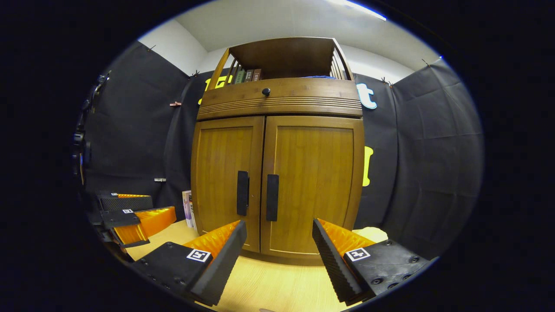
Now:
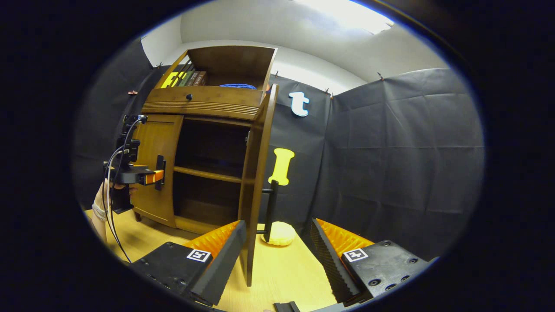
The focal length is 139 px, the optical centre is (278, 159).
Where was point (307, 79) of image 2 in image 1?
[360, 70]
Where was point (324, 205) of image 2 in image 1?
[403, 203]
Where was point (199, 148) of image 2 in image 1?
hidden
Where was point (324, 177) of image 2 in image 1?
[402, 173]
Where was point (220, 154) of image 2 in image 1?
hidden
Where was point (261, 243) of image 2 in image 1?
hidden
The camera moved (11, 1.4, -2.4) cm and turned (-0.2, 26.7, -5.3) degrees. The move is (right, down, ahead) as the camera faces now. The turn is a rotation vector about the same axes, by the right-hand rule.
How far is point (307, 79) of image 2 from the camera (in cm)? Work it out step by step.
Same point in image 1: (360, 70)
Lens distortion: too large to triangulate
Depth by eye ≈ 119.8 cm
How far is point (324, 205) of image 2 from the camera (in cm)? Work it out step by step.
Same point in image 1: (403, 203)
Lens distortion: too large to triangulate
Depth by eye ≈ 99.4 cm
